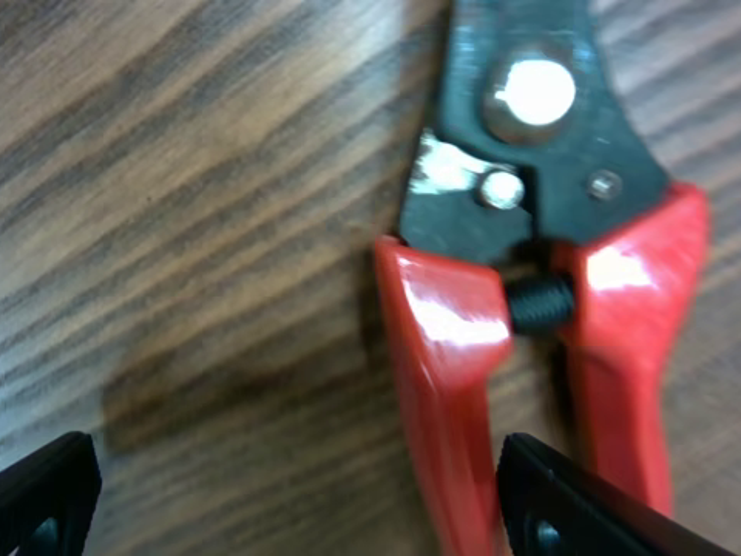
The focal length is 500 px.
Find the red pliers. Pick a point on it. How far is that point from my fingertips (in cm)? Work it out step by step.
Where the fingertips would meet: pixel (296, 457), depth ≈ 9.5 cm
Red pliers: pixel (539, 172), depth ≈ 7.6 cm
Ahead = object depth − fingertip depth = 7.6 − 9.5 = -1.9 cm
Right of the fingertips ≈ 3.7 cm
Down from the fingertips ≈ -5.0 cm
Distance = √(ahead² + right² + down²) = √((-1.9)² + 3.7² + (-5.0)²) = 6.5 cm
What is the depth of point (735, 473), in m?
0.116
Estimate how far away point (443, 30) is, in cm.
7.9
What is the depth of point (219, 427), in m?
0.103
